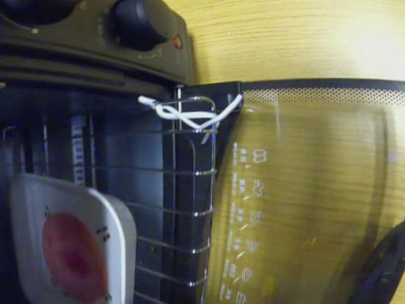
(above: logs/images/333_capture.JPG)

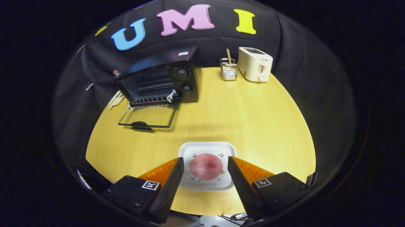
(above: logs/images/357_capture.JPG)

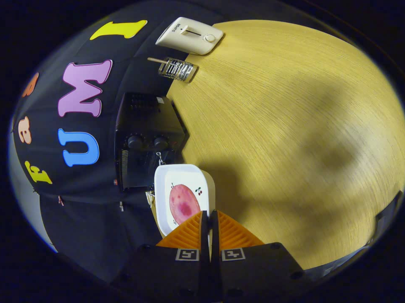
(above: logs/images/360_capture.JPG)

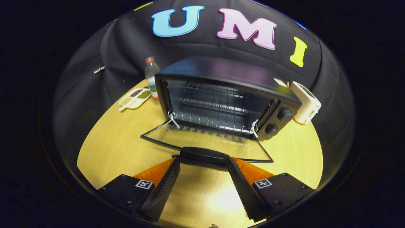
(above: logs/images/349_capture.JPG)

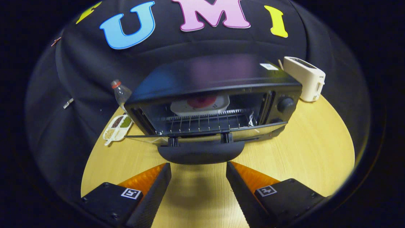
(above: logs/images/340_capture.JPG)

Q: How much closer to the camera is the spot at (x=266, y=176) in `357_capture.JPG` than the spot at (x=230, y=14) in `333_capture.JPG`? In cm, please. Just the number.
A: 13
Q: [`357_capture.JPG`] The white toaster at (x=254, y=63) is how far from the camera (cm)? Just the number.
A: 36
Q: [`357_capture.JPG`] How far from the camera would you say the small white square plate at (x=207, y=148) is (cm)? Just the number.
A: 28
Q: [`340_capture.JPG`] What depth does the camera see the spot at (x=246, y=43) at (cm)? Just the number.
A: 52
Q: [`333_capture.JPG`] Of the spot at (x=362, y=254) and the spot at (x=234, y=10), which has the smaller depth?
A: spot at (x=362, y=254)
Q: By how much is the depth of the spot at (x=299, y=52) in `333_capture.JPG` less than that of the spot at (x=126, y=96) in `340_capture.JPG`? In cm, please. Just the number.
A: 12
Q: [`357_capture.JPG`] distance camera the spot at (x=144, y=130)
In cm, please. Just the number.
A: 34
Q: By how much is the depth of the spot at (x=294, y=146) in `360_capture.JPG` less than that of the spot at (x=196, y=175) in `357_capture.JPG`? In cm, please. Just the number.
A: 7
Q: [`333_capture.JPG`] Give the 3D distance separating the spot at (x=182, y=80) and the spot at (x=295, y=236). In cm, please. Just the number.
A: 14
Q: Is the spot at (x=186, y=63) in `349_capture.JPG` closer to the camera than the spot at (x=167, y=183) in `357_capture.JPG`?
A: No.
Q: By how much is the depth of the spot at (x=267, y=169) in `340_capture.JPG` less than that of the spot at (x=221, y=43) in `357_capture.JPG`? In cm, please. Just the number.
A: 32
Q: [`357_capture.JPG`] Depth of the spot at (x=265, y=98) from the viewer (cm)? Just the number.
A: 37
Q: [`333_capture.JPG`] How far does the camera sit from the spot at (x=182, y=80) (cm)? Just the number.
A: 18
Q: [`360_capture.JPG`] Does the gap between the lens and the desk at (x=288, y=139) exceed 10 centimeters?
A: Yes.
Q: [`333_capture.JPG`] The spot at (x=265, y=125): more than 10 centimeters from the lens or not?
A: Yes.
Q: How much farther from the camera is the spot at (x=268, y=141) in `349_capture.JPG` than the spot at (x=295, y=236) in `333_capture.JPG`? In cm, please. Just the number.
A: 10
